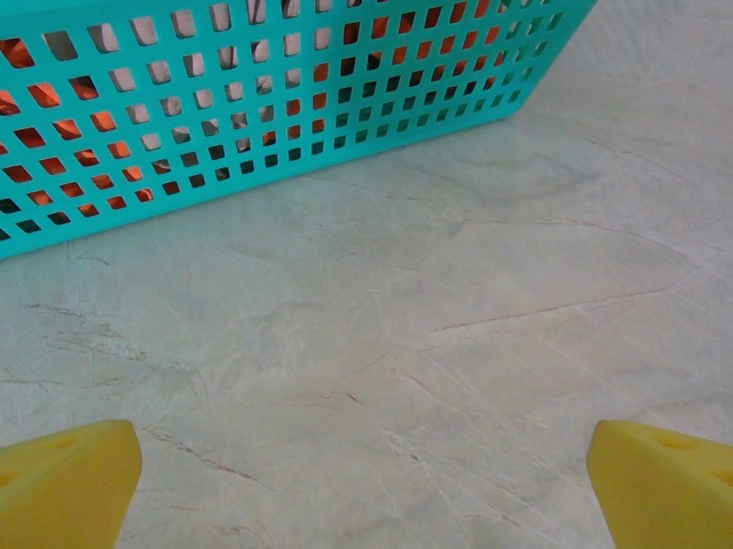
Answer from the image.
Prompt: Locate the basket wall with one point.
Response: (345, 97)

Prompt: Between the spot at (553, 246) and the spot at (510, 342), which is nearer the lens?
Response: spot at (510, 342)

